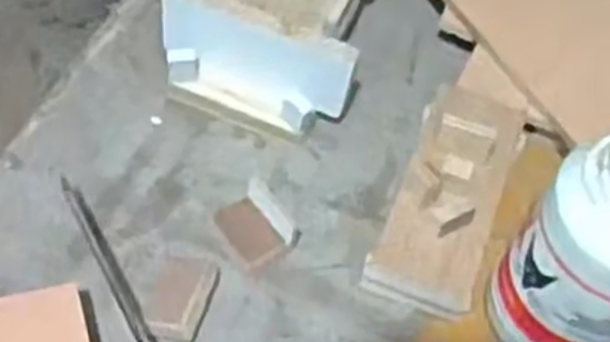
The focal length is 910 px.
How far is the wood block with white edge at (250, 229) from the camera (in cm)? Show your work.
Edge pixels: (248, 181), (294, 243)
Real size ≈ 5.0 cm
Size in the image = √((294 − 248)² + (243 − 181)²) = 77 px
Depth = focal length × real size / size in the image = 910 × 5.0 / 77 = 59.1 cm
